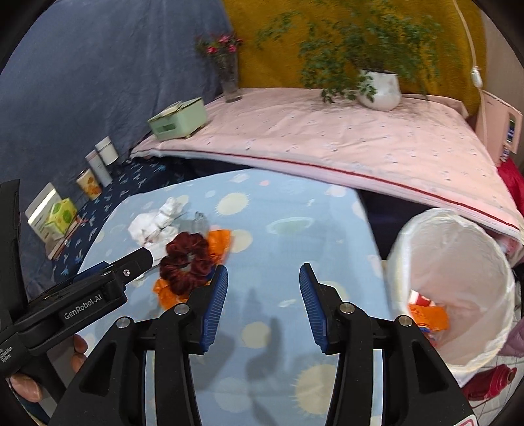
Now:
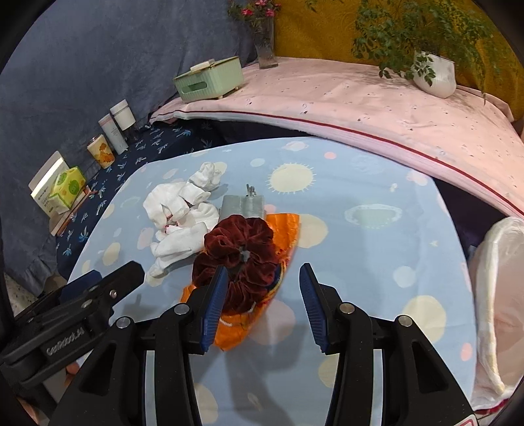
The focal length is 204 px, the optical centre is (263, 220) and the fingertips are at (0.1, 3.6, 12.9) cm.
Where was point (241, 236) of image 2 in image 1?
[188, 244]
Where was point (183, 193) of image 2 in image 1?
[156, 220]
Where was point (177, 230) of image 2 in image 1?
[151, 245]
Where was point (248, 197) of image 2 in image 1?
[195, 220]
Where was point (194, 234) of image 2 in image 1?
[162, 247]
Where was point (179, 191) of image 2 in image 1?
[153, 219]
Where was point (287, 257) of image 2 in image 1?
[221, 259]
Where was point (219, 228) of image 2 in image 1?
[174, 240]
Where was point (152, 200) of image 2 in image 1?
[134, 225]
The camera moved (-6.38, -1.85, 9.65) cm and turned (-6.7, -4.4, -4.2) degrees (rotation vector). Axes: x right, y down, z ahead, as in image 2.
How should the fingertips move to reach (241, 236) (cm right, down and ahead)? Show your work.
Same point in image 1: (188, 244)
Lens distortion: too large to triangulate
Estimated depth ≈ 17.0 cm
Right of the camera = (x - centre x) * depth / focal length = (241 - 263) * 17.0 / 204 = -1.8 cm
Down from the camera = (y - centre y) * depth / focal length = (236 - 220) * 17.0 / 204 = 1.3 cm
From the fingertips = (right, down, depth) - fingertips = (-1.8, 1.3, 17.0) - (0.1, 3.6, 12.9) = (-1.9, -2.3, 4.1) cm
Between the fingers? no
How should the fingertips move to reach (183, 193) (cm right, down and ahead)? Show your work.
Same point in image 1: (156, 220)
Lens distortion: too large to triangulate
Estimated depth ≈ 25.4 cm
Right of the camera ≈ -10.6 cm
Down from the camera ≈ -3.5 cm
From the fingertips = (right, down, depth) - fingertips = (-10.6, -3.5, 25.4) - (0.1, 3.6, 12.9) = (-10.7, -7.1, 12.5) cm
Between the fingers? no
